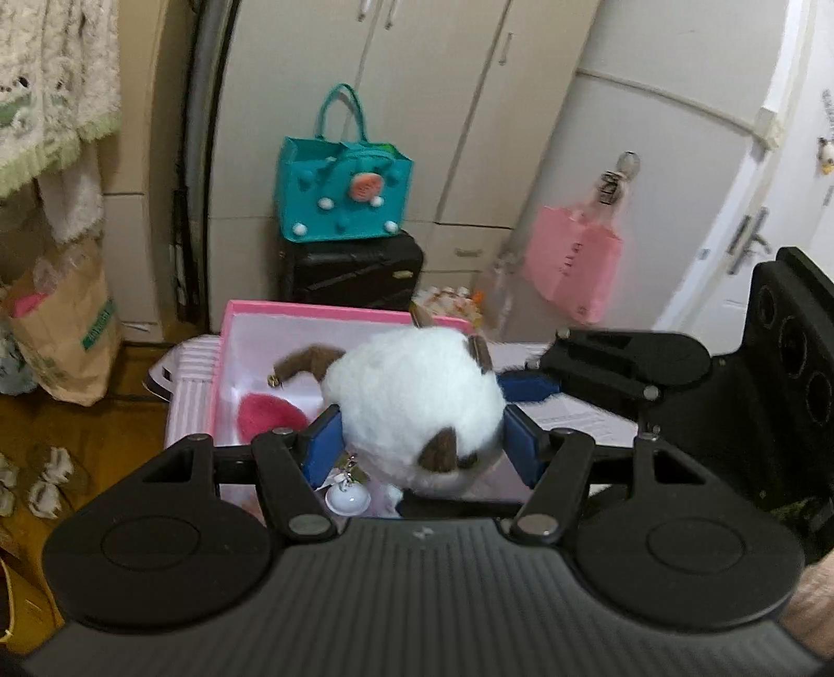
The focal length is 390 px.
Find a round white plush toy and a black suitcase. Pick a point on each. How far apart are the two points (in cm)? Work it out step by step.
Round white plush toy: pixel (417, 401), depth ≈ 13.0 cm
Black suitcase: pixel (354, 271), depth ≈ 89.7 cm
Difference in the image plane ≈ 21.0 cm
Depth difference = 89.7 - 13.0 = 76.7 cm
Total distance = √(difference in the image plane² + depth difference²) = √(21.0² + 76.7²) = 79.5 cm
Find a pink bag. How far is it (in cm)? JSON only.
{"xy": [573, 265], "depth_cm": 106.2}
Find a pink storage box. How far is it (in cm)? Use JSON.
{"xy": [271, 312], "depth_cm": 29.1}
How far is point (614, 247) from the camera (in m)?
0.94
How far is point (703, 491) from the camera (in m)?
0.06
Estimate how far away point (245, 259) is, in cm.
97.3
